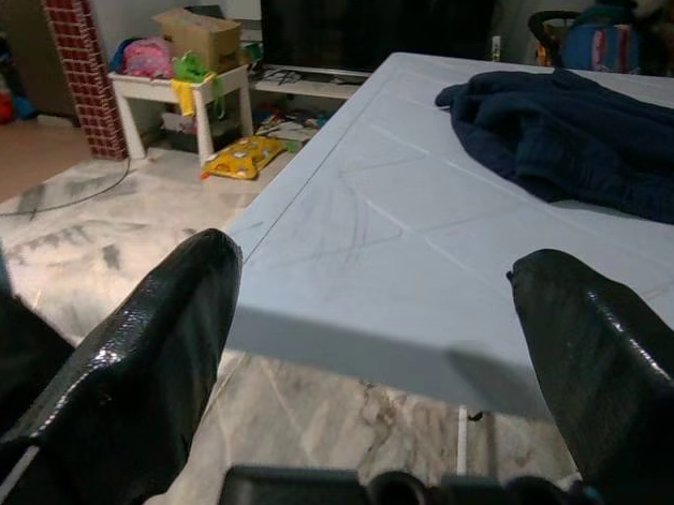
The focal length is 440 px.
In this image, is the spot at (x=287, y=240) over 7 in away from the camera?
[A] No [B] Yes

B

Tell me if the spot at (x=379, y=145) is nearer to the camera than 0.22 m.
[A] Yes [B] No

B

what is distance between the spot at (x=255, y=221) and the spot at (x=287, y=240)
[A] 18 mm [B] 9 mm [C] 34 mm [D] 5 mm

C

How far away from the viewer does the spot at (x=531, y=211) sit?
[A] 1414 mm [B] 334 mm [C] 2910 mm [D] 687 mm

B

